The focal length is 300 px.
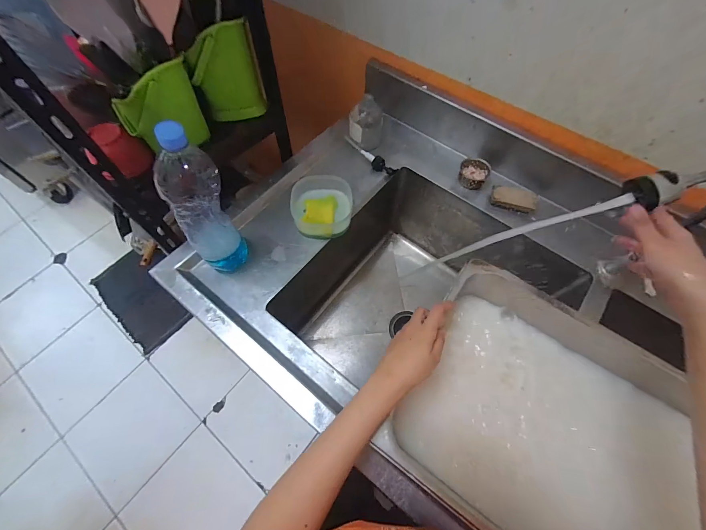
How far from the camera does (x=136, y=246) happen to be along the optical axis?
139.4 cm

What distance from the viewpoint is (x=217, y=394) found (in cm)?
127.1

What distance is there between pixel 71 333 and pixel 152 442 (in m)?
0.620

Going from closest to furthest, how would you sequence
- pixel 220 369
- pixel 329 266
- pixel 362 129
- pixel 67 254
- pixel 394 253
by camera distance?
pixel 362 129 → pixel 329 266 → pixel 394 253 → pixel 220 369 → pixel 67 254

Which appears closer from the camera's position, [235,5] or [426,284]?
[235,5]

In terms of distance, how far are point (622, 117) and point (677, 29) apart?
0.455 feet

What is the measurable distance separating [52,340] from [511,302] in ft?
5.933

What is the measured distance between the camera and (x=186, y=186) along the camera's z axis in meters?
0.430

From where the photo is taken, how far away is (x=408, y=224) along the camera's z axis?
96.5cm

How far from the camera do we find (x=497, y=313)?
1.729ft

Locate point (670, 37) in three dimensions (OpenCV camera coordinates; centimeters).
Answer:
(47.1, -33.7, 45.1)

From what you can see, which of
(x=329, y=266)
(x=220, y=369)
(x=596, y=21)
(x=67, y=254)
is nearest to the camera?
(x=596, y=21)

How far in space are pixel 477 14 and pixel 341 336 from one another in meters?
0.795

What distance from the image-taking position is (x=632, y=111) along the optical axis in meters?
0.541

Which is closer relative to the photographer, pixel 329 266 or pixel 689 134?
pixel 689 134

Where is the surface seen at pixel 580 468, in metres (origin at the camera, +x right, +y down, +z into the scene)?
(0.322, 0.288, 0.431)

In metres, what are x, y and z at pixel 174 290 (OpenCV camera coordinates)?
(-0.349, 0.050, 0.594)

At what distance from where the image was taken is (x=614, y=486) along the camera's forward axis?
414 millimetres

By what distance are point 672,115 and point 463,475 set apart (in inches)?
26.51

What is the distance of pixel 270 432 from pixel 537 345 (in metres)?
1.085

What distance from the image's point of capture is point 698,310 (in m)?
0.291

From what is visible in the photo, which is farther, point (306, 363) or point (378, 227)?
point (378, 227)

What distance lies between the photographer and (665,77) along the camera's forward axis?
485 mm
